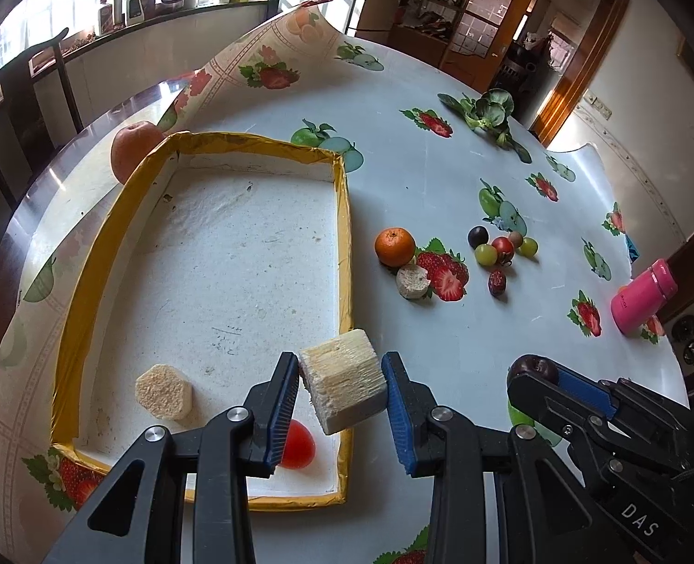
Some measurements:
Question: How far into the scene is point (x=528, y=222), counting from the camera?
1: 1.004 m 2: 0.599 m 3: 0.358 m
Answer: 3

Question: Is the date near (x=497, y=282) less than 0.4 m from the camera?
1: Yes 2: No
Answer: 1

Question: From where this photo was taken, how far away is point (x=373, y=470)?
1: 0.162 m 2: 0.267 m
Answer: 1

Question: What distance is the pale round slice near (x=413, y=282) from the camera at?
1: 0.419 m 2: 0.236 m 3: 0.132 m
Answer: 2

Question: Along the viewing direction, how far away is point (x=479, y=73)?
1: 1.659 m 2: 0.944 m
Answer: 1

